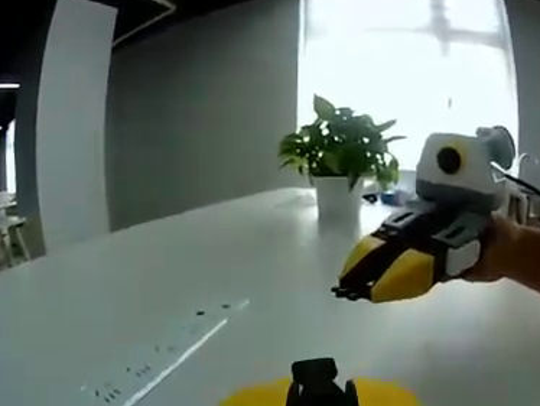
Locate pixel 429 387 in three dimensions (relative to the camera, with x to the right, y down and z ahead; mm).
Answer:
(123, 145, 185)

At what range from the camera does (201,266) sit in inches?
20.06

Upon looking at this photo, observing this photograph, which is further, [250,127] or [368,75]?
[250,127]

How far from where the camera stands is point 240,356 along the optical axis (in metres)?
0.257

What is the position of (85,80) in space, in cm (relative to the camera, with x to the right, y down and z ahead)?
(-148.5, -100.3, 197.7)

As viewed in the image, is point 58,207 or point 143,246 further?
point 58,207

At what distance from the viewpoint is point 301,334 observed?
290 mm

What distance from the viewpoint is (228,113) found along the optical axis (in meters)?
2.545

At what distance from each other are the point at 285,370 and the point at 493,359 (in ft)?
0.647

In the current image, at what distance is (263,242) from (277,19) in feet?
7.713

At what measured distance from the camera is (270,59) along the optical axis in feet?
7.772

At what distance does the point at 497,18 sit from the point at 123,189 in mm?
3926

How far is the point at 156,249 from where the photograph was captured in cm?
63.1

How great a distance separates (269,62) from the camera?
2375 millimetres

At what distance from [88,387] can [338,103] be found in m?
2.398

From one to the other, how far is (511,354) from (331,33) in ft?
8.479

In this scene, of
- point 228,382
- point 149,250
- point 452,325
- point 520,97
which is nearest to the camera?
point 228,382

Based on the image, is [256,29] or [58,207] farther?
[256,29]

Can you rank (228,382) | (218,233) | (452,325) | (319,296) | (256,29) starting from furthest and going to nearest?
1. (256,29)
2. (218,233)
3. (319,296)
4. (452,325)
5. (228,382)

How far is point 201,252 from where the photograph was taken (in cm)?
59.8

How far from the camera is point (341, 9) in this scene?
217.4cm

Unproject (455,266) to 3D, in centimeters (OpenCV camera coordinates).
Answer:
(13.1, 4.3, 18.5)

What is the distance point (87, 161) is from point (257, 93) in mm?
1472
